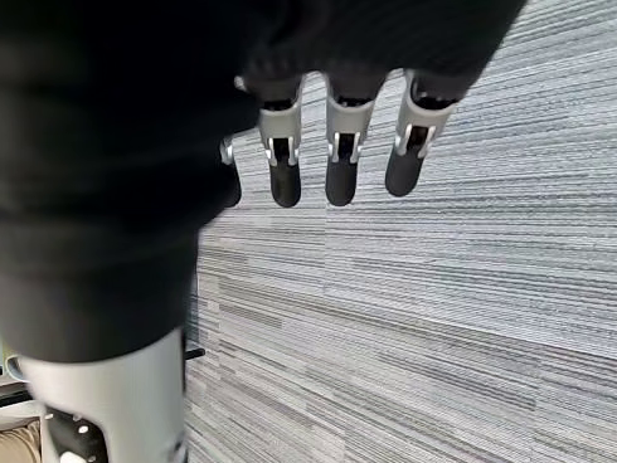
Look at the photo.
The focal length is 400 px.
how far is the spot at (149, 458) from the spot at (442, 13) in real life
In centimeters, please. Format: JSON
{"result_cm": 9.4}
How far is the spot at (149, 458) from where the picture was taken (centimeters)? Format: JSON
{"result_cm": 7.2}
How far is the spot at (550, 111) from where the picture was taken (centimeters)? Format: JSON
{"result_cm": 58.5}
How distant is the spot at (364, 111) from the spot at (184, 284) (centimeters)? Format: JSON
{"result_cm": 8.4}
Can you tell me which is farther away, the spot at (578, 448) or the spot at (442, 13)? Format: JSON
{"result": "spot at (578, 448)"}
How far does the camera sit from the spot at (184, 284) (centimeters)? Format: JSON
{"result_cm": 6.9}
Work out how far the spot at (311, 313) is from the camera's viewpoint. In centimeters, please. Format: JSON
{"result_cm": 87.8}
